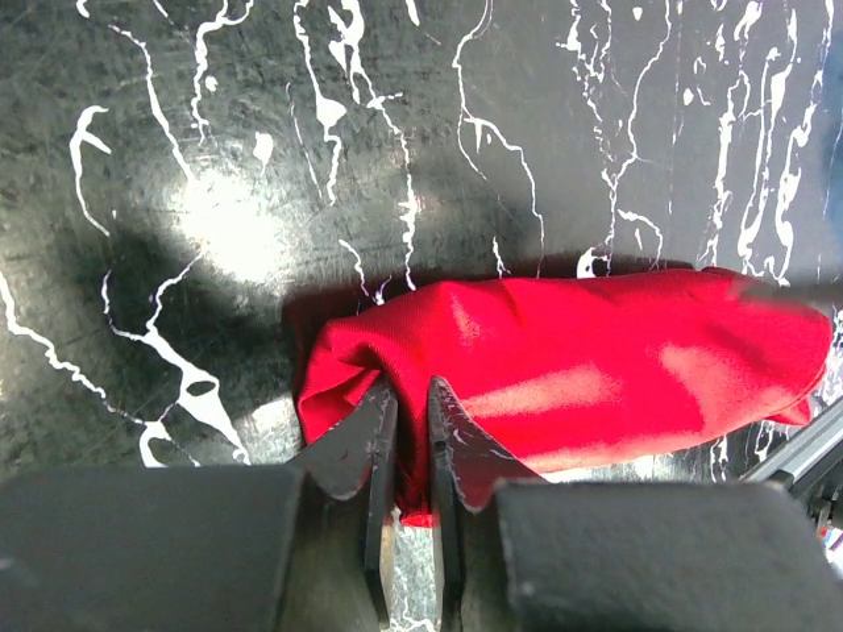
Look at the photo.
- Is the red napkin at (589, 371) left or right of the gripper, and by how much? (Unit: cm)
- 6.0 cm right.
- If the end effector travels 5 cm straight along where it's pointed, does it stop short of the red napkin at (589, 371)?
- No.
